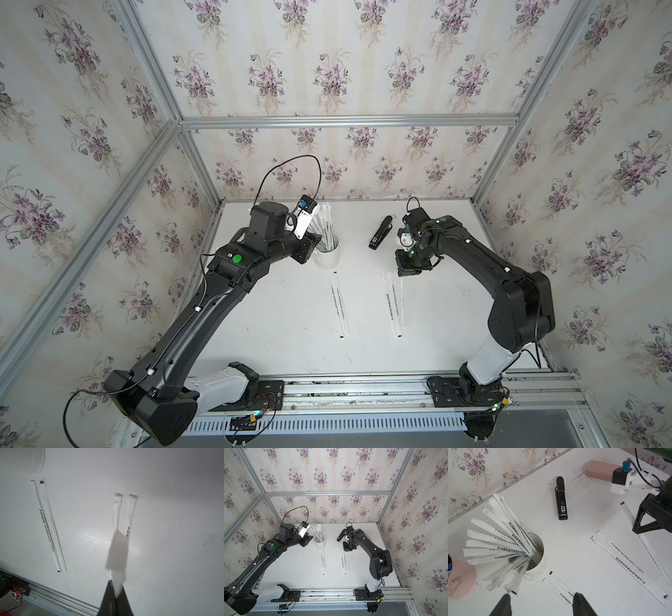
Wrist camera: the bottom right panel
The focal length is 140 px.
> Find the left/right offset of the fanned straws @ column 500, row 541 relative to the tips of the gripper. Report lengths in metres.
left by 0.099 metres
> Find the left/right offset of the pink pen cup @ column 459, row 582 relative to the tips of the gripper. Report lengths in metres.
left by 0.211 metres
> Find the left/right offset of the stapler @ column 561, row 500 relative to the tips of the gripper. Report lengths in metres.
right by 0.059 metres
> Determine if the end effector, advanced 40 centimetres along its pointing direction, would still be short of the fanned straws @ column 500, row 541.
no
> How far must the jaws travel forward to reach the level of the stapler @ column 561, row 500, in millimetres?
402 millimetres
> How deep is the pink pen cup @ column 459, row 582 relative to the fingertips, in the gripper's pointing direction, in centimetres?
18.0 centimetres
